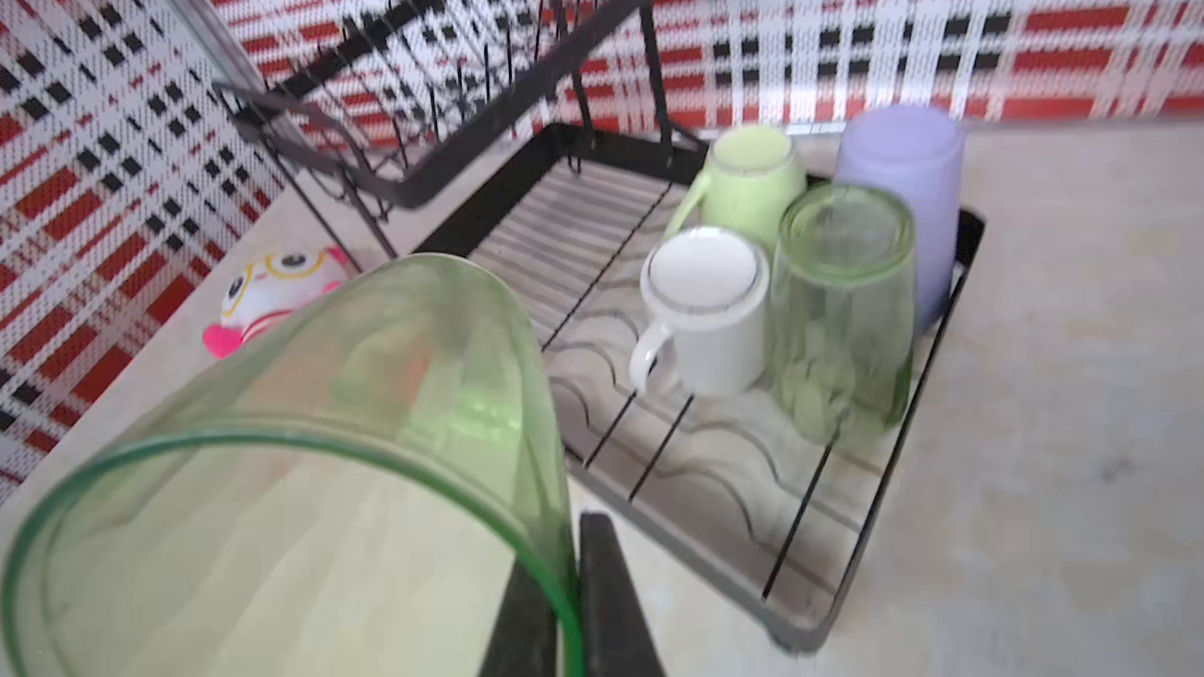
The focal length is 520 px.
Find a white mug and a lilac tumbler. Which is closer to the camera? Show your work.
White mug: at (705, 275), depth ≈ 34.3 cm
Lilac tumbler: at (901, 152), depth ≈ 29.8 cm
Depths: 29.8 < 34.3
Answer: lilac tumbler
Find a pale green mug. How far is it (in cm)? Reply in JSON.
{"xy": [751, 178], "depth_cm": 35.9}
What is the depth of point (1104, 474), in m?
0.31
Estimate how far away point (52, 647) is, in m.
0.08
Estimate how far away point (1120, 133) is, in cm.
45.7
